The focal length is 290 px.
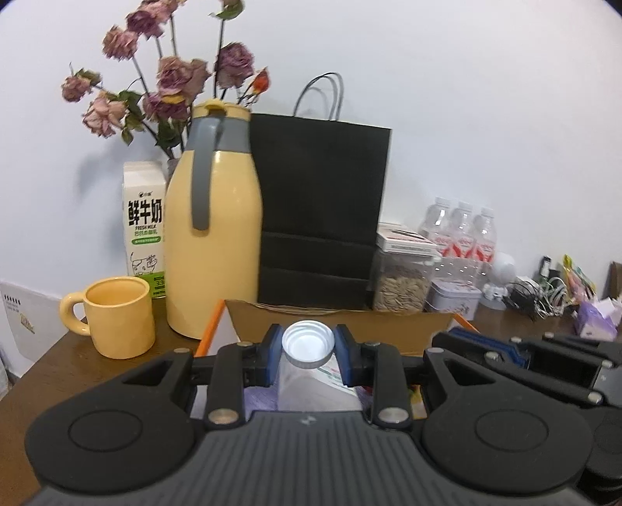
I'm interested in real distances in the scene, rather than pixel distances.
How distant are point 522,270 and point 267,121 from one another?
745mm

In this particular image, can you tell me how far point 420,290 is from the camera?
50.1 centimetres

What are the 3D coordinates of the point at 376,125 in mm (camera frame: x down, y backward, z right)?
(-277, -540, 139)

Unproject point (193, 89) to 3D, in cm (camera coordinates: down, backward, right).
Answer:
(-24.3, -33.8, -16.5)

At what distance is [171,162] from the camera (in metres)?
0.43

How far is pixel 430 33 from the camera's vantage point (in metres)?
0.47

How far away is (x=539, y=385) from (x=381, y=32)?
0.67 meters

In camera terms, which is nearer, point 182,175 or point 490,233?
point 182,175

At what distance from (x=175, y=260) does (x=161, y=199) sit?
0.14 meters

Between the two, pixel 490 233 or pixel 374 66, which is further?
pixel 490 233

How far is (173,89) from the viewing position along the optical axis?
320mm

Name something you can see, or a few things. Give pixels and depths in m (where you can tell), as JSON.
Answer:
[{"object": "yellow thermos", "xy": [212, 241], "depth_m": 0.335}, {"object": "white bottle cap", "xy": [307, 341]}, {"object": "yellow mug", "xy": [119, 317], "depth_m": 0.281}, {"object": "orange cardboard box", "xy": [388, 327], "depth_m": 0.379}, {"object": "milk carton", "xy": [143, 222], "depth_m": 0.410}, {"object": "clear plastic jar", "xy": [402, 287]}]

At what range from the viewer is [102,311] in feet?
0.89

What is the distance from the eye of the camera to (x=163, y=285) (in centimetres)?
46.1

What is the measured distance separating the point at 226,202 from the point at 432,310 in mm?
425

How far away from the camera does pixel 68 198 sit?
1.793 feet

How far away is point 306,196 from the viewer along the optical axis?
474 mm

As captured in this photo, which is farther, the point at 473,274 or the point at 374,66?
the point at 473,274
